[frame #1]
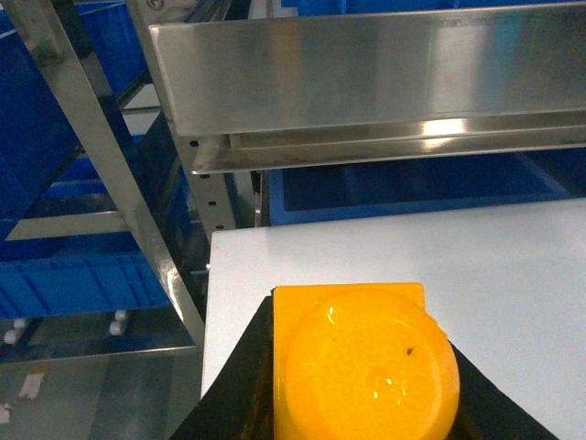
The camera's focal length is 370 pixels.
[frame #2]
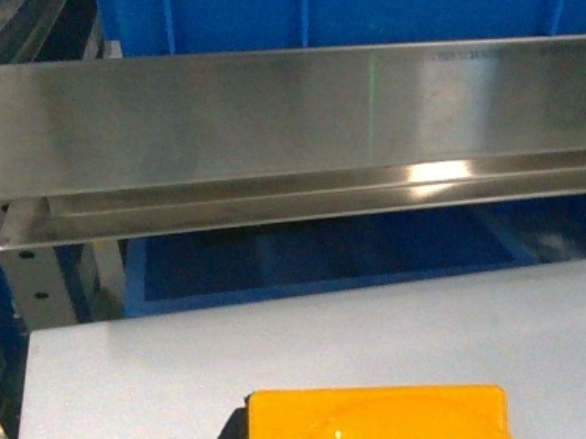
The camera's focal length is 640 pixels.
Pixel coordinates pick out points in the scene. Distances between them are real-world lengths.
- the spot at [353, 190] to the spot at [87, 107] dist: 0.161 m
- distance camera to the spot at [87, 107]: 0.319 m
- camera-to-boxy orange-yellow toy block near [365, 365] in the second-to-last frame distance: 0.063 m
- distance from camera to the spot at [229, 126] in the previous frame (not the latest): 0.248 m
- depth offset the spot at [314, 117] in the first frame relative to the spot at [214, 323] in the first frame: -0.038 m
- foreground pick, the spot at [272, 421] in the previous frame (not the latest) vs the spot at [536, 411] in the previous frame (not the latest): the spot at [272, 421] in the previous frame (not the latest)
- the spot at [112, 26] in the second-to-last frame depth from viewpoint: 0.764 m
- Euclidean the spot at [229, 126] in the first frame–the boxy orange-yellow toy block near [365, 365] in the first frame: 0.215 m
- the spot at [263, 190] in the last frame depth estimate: 0.379 m
